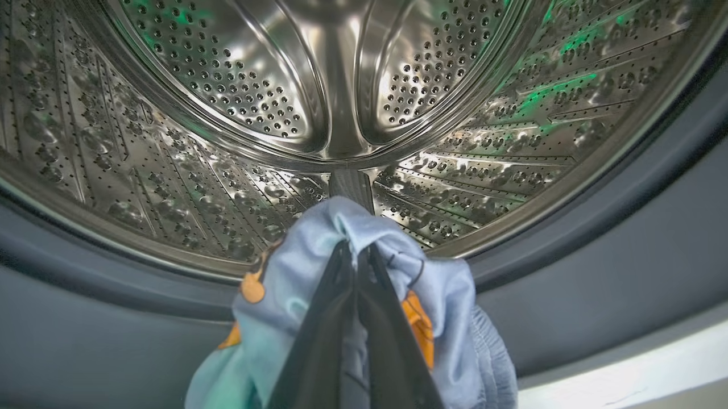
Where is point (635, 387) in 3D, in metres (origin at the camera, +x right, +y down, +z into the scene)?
(0.145, 0.101, 0.137)

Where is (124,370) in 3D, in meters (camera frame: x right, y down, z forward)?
(-0.103, 0.074, 0.114)

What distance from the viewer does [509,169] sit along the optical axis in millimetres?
294

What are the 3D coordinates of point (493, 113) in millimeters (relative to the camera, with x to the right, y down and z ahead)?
(161, -105, 340)

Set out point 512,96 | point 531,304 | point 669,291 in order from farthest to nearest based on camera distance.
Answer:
1. point 512,96
2. point 531,304
3. point 669,291

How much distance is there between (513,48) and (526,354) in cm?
33.2

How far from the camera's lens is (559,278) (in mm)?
141

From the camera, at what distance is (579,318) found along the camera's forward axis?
0.128 metres

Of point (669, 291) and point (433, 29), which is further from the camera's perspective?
point (433, 29)

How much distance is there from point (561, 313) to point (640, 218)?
0.188 feet

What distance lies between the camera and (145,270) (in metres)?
0.153

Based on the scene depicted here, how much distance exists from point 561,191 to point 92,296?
248mm

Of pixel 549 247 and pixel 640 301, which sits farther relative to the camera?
pixel 549 247

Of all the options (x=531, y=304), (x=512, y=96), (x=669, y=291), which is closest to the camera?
(x=669, y=291)

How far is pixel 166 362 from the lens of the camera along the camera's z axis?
0.127 m

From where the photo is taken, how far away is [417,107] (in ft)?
1.298

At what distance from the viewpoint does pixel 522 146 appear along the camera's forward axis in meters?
0.294

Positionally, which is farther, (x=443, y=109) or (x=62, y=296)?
(x=443, y=109)

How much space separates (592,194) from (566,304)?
0.191ft

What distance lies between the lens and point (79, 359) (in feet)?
0.342

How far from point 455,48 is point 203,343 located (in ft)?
1.276

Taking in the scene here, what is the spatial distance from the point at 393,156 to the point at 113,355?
1.216 ft

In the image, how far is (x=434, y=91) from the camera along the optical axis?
382 millimetres
